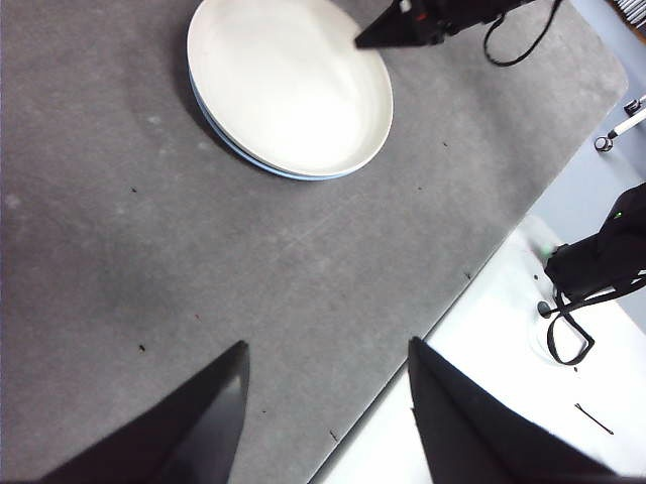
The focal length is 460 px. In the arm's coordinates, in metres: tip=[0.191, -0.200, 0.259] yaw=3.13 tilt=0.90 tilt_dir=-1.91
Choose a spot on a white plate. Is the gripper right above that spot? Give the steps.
White plate: at (284, 80)
Spot straight below the gripper: (201, 432)
Error right in the picture: about 0.036 m
Error up in the picture: about 0.329 m
Picture right, in the arm's axes = (cos(yaw), sin(yaw)) = (cos(3.13), sin(3.13)) = (-1.000, 0.012)
Picture up, in the arm's axes = (-sin(yaw), cos(yaw)) = (-0.012, -1.000)
Move = error right * picture right + error up * picture up = 0.036 * (-1.000, 0.012) + 0.329 * (-0.012, -1.000) = (-0.040, -0.329) m
Target = tip + move = (0.191, -0.200) + (-0.040, -0.329) = (0.151, -0.529) m
Length of the move = sqrt((-0.040)^2 + (-0.329)^2) = 0.331 m
Lined up (within 0.02 m)? 0.331 >= 0.02, so no
